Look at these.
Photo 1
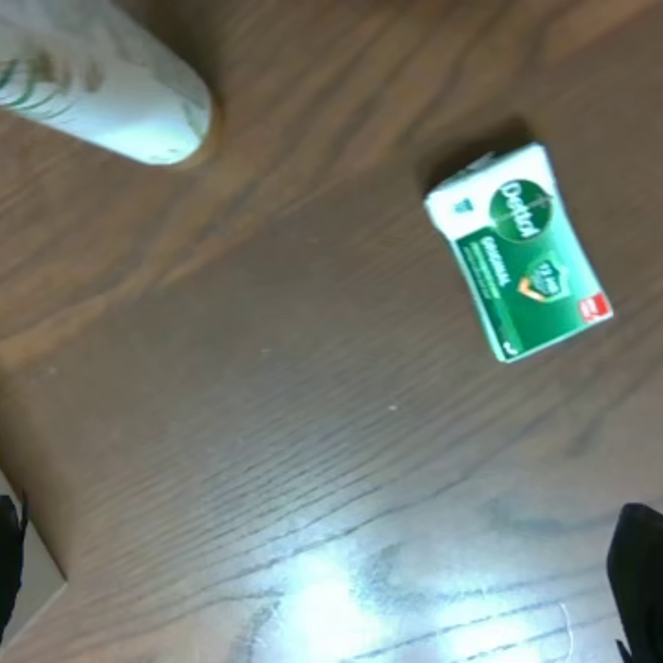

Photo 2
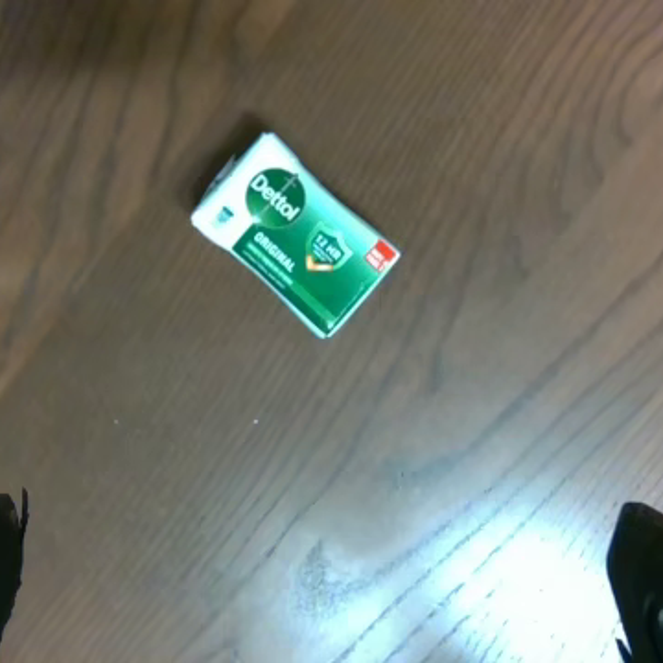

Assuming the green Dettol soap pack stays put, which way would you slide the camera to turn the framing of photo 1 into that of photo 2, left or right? right
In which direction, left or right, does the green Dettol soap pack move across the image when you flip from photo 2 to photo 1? right
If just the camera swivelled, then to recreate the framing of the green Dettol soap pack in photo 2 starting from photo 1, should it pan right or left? right
